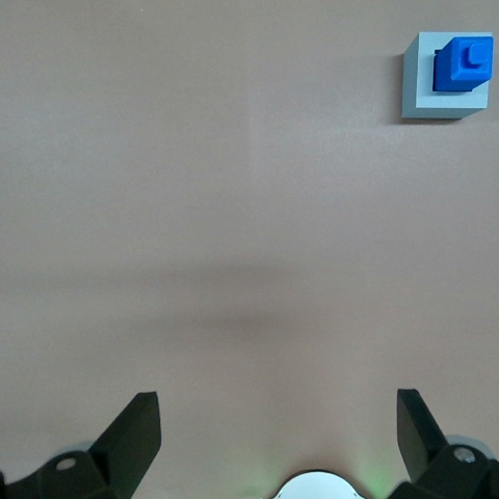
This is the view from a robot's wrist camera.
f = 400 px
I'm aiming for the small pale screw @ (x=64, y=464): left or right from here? left
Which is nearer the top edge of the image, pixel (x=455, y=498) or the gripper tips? the gripper tips
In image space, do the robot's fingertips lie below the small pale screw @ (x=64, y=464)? no
